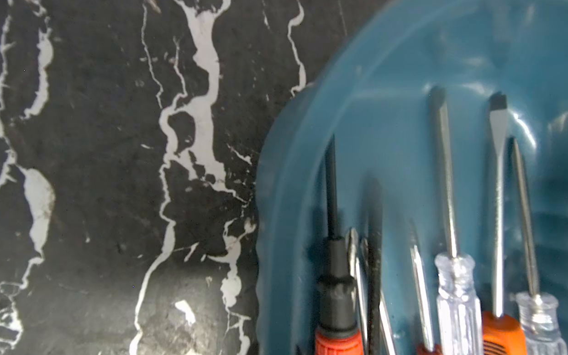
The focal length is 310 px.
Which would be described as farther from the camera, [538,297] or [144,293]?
[538,297]

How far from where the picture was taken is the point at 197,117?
0.383ft

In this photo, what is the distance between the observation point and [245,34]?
11.9 cm

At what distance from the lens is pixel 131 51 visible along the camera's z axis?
10.8cm

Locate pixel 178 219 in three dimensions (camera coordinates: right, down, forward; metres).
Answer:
(-0.041, 0.015, 0.118)

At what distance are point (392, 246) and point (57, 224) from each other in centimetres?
12.9

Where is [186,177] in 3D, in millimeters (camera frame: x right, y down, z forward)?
(-38, 0, 117)

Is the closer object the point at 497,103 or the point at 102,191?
the point at 102,191

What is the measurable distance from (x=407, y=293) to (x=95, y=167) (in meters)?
0.134

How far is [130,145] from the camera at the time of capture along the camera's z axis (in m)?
0.111

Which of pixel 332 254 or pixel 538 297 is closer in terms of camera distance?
pixel 332 254

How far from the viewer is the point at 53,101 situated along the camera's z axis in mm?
102

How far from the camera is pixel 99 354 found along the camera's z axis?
0.114 m

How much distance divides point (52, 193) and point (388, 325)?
13.9 cm

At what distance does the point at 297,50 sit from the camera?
12.6 centimetres

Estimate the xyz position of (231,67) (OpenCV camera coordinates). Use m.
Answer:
(-0.020, -0.039, 0.119)

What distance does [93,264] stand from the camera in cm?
11.1

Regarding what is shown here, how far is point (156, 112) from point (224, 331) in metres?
0.087

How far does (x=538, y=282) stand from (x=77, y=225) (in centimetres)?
19.5

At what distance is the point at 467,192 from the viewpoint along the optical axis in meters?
0.138

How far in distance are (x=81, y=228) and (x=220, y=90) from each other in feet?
0.226
